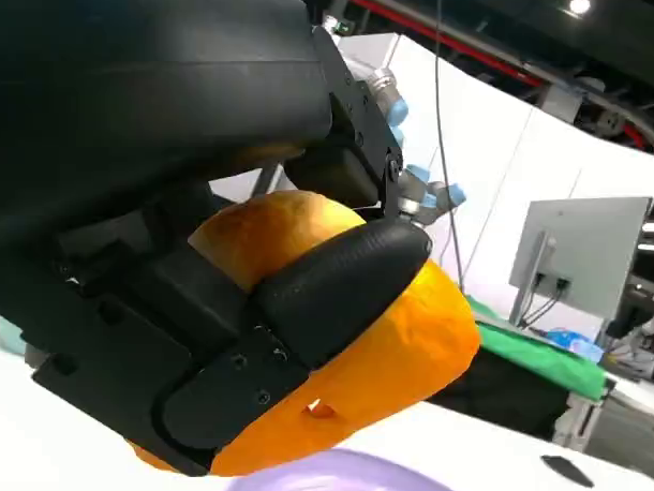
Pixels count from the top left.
closer to camera: point [422, 13] or point [84, 457]?
Point [84, 457]
If I'm looking through this camera, how far away is point [481, 436]? Roughly is fine.
0.48m
What's the z-distance of point [530, 133] from the camera? Roughly is fine.
1.89m
Depth check: is point [593, 355] in front of point [553, 452] from the camera's point of view? Write 1 for yes and 0 for no.
0
I want to know how far point [566, 341] is from the camera. Roughly is fine.
1.13m
distance from point [481, 436] to point [422, 13]? Roughly is fine.
2.87m
